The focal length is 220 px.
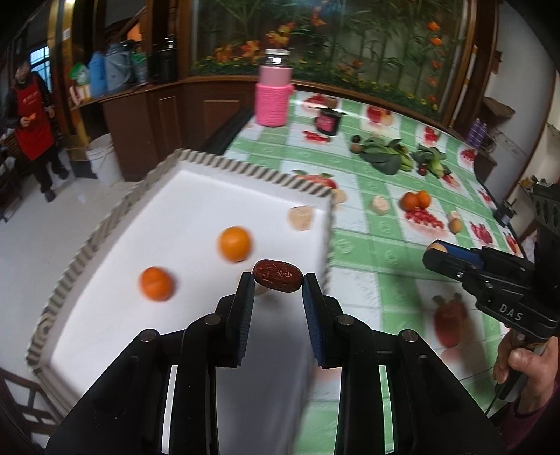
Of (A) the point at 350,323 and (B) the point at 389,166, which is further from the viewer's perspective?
(B) the point at 389,166

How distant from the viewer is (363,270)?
23.0cm

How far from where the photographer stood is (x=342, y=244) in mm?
253

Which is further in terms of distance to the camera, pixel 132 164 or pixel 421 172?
pixel 132 164

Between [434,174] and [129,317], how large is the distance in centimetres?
64.7

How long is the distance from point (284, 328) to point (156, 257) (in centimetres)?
14.2

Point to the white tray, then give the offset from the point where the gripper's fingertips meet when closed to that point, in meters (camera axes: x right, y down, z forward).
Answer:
[244,168], offset (-0.042, -0.113, 0.140)

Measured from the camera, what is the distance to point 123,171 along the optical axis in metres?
1.337

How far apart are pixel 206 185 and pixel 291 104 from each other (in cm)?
43.7

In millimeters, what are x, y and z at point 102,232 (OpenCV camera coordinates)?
(-177, 4, 165)

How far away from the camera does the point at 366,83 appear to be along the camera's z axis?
103.4 cm

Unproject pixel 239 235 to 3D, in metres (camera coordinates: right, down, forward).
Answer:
(-0.035, 0.006, 0.197)

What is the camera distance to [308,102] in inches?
21.62

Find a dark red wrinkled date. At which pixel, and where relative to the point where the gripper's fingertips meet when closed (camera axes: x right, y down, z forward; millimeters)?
[278,276], offset (1, -9, -15)

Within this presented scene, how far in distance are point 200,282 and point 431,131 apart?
0.751 m

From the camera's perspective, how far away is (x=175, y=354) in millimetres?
62

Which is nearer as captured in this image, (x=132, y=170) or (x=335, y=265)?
(x=335, y=265)

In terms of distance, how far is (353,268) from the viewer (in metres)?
0.230

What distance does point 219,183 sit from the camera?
0.937 feet
